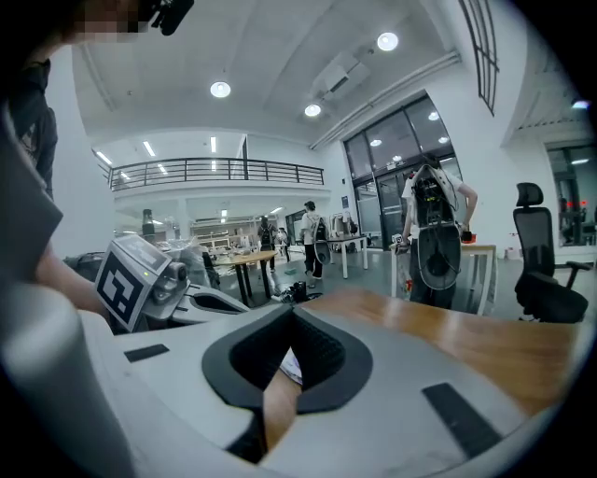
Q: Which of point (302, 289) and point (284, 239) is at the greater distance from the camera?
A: point (284, 239)
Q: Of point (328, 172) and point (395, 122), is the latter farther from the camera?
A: no
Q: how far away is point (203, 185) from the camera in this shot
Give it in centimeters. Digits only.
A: 311
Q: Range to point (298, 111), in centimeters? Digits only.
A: 354
